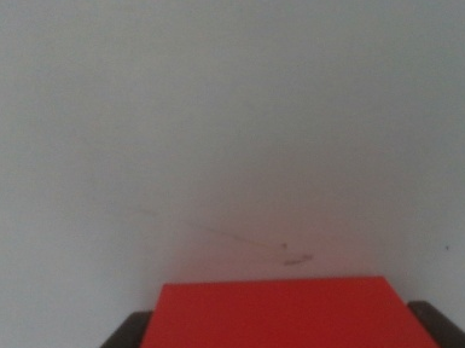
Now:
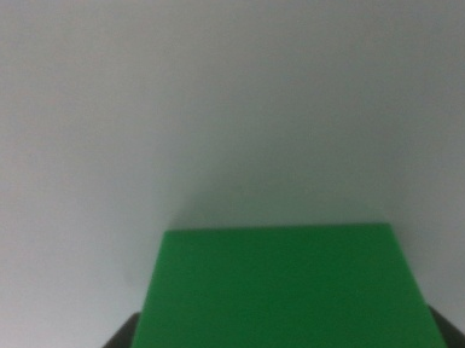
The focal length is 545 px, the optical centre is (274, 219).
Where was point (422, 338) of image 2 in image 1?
on the gripper
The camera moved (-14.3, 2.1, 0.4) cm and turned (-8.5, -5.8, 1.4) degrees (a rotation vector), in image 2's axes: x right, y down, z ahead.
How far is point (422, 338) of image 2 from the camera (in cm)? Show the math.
In image 1: it moves with the camera, so can't triangulate
Estimated depth ≈ 9.7 cm
